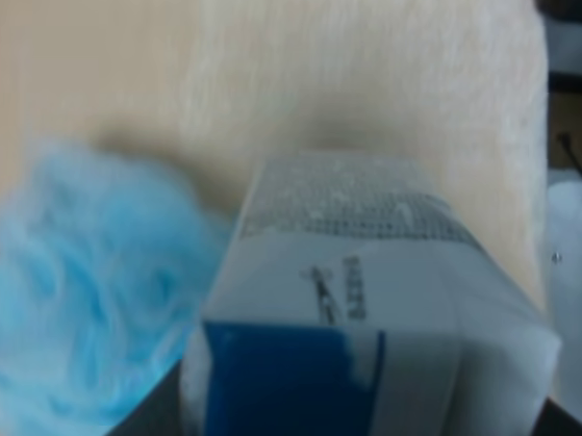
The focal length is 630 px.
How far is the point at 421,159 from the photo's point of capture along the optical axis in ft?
1.17

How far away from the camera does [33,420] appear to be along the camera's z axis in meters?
0.27

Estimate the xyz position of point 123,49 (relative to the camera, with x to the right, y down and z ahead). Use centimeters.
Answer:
(-9.4, -9.5, 35.8)

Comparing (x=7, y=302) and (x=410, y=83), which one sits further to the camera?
(x=410, y=83)

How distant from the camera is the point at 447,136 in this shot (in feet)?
1.19

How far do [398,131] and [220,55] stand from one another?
11.1cm

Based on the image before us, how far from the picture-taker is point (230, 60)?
364 millimetres

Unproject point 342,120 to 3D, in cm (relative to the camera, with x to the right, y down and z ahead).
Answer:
(2.9, -5.6, 35.9)

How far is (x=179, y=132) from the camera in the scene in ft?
1.14

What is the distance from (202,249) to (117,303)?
4.2cm

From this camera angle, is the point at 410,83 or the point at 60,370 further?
the point at 410,83

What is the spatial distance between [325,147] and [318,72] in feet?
0.16

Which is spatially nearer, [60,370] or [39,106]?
[60,370]

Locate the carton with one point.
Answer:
[372, 303]

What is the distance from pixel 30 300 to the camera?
0.874 feet

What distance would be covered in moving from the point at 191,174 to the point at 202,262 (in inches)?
3.05

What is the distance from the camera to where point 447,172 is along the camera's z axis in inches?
13.99

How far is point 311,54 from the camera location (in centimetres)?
37.0

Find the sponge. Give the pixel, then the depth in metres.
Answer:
(81,282), 0.268 metres
